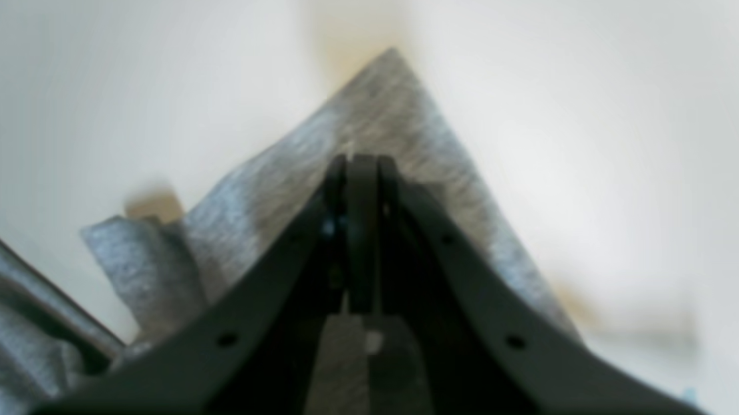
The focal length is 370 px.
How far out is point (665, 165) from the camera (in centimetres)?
10.0

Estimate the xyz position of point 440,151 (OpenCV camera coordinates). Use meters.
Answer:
(0.022, -0.018, 0.115)

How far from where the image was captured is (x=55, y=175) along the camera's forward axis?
5.84 inches

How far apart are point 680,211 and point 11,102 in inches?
9.77

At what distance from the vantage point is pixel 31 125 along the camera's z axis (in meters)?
0.152

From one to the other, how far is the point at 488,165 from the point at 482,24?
1.70 inches

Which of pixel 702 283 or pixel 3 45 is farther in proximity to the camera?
pixel 3 45

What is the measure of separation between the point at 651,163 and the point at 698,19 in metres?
0.041

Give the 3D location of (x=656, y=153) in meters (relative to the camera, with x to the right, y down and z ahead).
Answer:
(0.080, -0.015, 0.101)

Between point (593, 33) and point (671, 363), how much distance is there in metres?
0.095

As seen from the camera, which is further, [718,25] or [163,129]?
[163,129]

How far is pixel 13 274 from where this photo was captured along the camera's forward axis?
147mm

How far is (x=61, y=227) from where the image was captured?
147 mm

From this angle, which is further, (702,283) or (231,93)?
(231,93)

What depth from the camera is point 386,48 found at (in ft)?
0.389

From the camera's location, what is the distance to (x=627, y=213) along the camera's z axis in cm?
10.2

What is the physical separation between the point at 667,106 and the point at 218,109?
5.53 inches

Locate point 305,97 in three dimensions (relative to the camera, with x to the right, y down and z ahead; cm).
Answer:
(-2.2, -3.7, 12.5)

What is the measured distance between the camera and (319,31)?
124 millimetres

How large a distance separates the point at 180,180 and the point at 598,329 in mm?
145

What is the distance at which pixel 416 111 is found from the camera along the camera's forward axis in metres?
0.117
